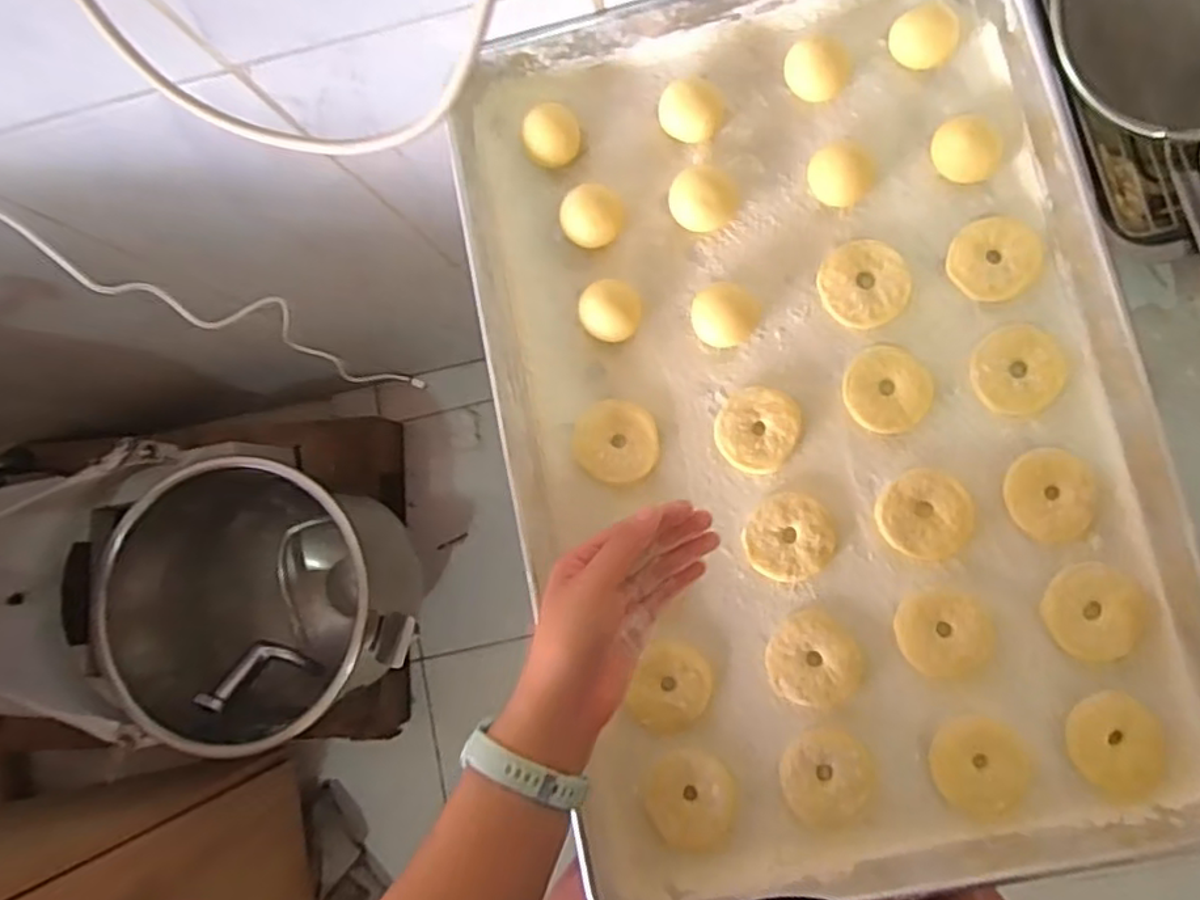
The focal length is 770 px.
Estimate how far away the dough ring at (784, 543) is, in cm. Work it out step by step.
Opposite edges: (741, 537), (837, 537)
Actual size: about 6.6 cm
Apparent size = 837 - 741 = 96 px
Distance from the camera = focal length * actual size / apparent size = 770 * 6.6 / 96 = 52.9 cm
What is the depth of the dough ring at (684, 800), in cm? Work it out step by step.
Opposite edges: (690, 748), (690, 852)
Actual size: about 6.9 cm
Apparent size = 852 - 748 = 104 px
Distance from the camera = focal length * actual size / apparent size = 770 * 6.9 / 104 = 51.1 cm
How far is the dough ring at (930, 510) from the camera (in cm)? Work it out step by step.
Opposite edges: (873, 515), (976, 515)
Actual size: about 6.9 cm
Apparent size = 976 - 873 = 103 px
Distance from the camera = focal length * actual size / apparent size = 770 * 6.9 / 103 = 51.6 cm
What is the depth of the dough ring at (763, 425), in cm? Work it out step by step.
Opposite edges: (713, 431), (802, 431)
Actual size: about 6.2 cm
Apparent size = 802 - 713 = 89 px
Distance from the camera = focal length * actual size / apparent size = 770 * 6.2 / 89 = 53.6 cm
